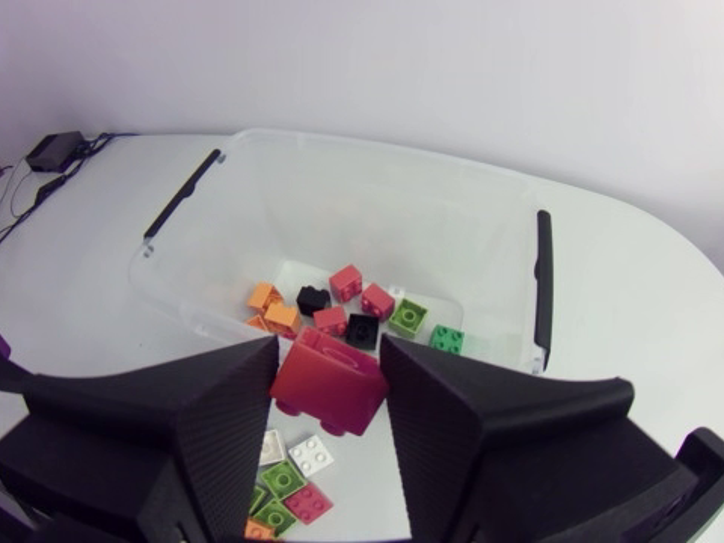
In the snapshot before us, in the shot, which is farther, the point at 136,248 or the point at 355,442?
the point at 136,248

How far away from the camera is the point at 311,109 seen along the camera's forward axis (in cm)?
52.9

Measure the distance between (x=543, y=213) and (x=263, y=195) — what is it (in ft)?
0.871

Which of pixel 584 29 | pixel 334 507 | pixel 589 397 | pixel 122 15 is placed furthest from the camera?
pixel 122 15

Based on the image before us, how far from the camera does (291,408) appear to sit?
0.094 m

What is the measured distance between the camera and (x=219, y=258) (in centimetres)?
30.4

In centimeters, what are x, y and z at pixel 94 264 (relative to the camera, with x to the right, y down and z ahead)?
(-43.5, -0.5, 43.7)

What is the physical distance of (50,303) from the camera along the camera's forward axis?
1.296 feet

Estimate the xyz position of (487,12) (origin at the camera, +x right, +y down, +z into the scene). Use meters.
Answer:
(0.172, -0.329, 0.329)

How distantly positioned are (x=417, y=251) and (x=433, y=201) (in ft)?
0.215

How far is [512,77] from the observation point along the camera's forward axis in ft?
1.299

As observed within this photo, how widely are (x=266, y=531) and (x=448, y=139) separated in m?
0.569

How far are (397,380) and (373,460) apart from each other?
0.262m

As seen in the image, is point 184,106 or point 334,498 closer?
point 334,498

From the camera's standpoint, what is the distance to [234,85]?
51.0 centimetres

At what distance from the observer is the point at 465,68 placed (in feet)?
1.338

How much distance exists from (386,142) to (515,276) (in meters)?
0.393

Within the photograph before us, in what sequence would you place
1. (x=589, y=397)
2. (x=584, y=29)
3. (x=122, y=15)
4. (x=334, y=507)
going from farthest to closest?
1. (x=122, y=15)
2. (x=584, y=29)
3. (x=334, y=507)
4. (x=589, y=397)

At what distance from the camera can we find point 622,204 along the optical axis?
1.531ft

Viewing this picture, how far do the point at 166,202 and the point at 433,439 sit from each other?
22.78 inches

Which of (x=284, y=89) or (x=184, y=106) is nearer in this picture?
(x=284, y=89)

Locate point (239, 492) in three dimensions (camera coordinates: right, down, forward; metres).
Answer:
(-0.028, 0.053, 0.065)

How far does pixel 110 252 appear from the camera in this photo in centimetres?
44.9
